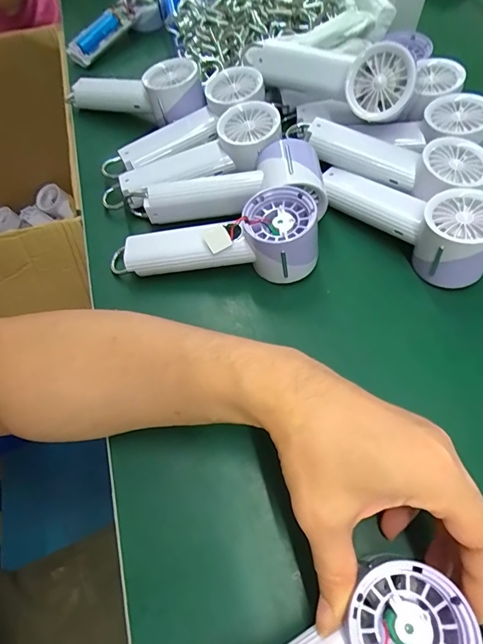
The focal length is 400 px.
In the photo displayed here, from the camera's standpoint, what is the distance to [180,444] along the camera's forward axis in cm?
30.7

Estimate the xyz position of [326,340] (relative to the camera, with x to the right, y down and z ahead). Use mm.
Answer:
(78, 17, 370)

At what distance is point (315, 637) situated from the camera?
8.68 inches

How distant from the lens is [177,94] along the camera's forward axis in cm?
43.0

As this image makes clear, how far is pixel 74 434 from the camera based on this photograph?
293mm

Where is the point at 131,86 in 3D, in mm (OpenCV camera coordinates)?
(-129, -277, 475)

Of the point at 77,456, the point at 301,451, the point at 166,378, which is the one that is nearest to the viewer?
the point at 301,451

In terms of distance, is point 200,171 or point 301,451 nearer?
point 301,451

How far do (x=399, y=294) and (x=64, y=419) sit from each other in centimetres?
29.9

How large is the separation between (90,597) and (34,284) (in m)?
0.327

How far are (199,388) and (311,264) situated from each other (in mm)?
181

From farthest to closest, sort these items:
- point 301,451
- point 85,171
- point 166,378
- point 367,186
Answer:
point 85,171 → point 367,186 → point 166,378 → point 301,451

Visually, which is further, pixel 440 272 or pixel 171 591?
pixel 440 272

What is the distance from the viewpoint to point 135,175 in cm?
41.5

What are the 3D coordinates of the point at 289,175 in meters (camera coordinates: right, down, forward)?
(0.043, -0.130, 0.359)

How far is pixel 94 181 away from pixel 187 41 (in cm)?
23.5

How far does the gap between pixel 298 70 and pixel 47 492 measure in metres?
1.077

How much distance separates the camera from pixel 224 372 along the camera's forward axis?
24.0cm

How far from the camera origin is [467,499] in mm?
196

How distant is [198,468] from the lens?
300 mm

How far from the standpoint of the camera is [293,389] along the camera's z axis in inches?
8.90

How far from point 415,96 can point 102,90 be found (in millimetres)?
355

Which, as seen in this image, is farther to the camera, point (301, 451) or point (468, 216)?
point (468, 216)
